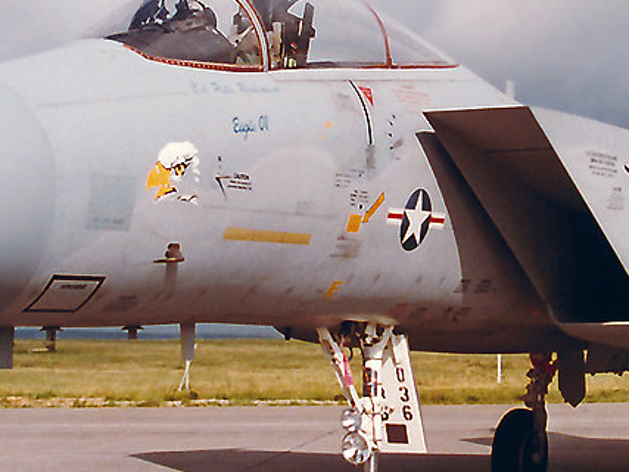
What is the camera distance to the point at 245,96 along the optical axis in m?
5.65

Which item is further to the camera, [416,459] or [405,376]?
[416,459]

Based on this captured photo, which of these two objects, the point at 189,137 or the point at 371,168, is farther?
the point at 371,168

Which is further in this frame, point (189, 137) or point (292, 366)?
point (292, 366)

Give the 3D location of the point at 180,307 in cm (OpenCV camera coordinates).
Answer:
(-62, 33, 543)

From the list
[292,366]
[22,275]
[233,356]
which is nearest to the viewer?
[22,275]

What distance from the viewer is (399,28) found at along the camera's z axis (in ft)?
22.9

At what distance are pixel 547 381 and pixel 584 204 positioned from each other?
306 centimetres

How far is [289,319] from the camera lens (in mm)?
6216

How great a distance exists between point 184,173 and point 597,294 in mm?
3913

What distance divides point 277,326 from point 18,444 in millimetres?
8864

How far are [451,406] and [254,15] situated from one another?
52.8ft

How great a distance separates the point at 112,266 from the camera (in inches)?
192

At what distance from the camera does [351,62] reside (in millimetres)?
6488

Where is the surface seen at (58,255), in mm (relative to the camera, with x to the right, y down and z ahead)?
(-1007, 77, 4574)

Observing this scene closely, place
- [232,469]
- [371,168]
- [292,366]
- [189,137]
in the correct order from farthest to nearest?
[292,366], [232,469], [371,168], [189,137]

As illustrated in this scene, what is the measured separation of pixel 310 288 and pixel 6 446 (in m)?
9.46

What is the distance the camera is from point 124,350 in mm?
46496

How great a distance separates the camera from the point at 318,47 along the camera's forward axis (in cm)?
633

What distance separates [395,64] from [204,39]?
1483 millimetres

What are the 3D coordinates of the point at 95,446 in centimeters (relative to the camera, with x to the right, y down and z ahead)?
(-270, 258, 1439)

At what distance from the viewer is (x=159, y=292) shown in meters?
5.19

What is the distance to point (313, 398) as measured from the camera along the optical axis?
2332 cm
